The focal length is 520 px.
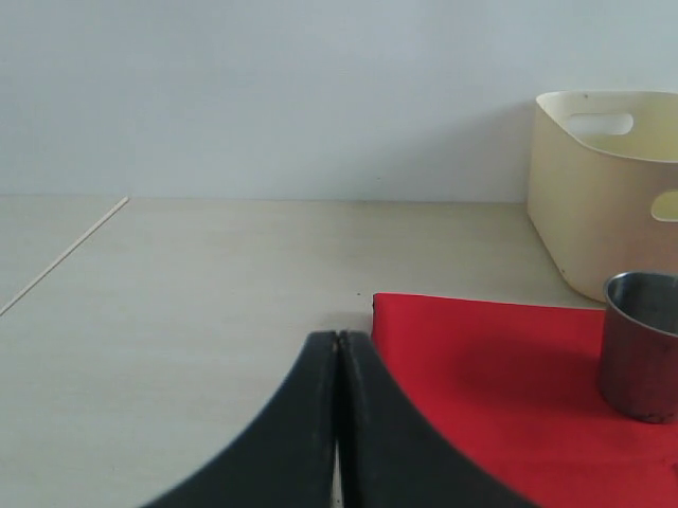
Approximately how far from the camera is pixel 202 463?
1.107 feet

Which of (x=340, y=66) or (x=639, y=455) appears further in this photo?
(x=340, y=66)

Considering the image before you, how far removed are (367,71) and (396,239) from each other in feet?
0.677

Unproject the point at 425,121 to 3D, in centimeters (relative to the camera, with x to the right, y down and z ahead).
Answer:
(11.0, -13.7, 65.2)

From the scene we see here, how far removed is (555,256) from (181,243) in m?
0.412

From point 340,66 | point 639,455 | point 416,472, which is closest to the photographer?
point 416,472

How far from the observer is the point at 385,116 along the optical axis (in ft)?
2.146

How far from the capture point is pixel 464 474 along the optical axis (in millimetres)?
66

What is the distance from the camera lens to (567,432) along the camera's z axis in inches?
13.69

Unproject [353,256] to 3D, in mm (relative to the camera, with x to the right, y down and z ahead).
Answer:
(18, 29, 575)

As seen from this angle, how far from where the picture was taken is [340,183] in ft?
2.286

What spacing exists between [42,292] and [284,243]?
0.815ft

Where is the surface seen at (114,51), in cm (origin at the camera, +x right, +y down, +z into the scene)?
(-27.2, -21.9, 64.4)

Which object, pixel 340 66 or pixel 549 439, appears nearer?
pixel 549 439

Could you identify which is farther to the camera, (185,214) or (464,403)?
(185,214)

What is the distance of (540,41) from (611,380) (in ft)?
1.310

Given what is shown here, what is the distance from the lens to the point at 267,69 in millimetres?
638

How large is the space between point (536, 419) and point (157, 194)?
56.4 centimetres

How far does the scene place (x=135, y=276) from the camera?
544 millimetres

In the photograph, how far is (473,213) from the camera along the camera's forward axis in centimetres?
66.6

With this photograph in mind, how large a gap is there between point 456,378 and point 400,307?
0.283ft

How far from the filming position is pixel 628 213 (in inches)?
17.42

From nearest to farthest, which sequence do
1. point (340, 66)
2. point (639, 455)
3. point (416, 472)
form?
point (416, 472) → point (639, 455) → point (340, 66)
